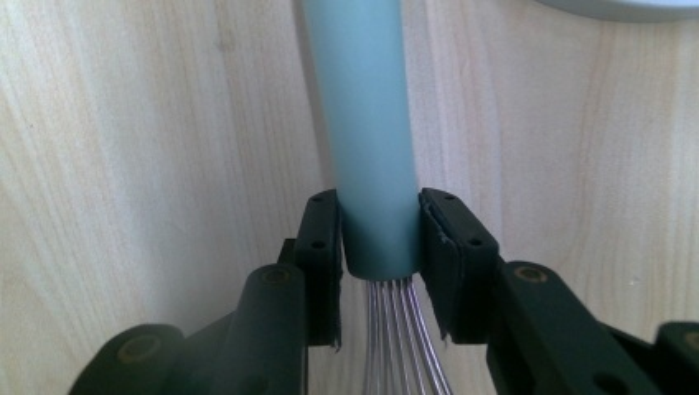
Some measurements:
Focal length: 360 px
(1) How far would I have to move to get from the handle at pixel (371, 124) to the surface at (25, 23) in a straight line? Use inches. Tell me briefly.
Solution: They're about 3.9 in apart.
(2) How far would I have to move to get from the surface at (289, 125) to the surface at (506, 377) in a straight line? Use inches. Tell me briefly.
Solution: They're about 3.3 in apart.
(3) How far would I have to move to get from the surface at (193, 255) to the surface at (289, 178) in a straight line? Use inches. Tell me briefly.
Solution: They're about 1.6 in apart.
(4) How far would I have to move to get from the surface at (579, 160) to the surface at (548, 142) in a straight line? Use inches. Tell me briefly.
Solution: They're about 0.5 in apart.
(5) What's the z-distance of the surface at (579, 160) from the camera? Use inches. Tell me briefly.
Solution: Estimated at 4.6 in.
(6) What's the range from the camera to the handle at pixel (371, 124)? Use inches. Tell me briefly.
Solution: 3.2 in, roughly.
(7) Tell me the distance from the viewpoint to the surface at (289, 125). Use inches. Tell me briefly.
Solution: Maybe 4.2 in.
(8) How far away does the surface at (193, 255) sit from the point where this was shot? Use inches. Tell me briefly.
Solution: 4.5 in.
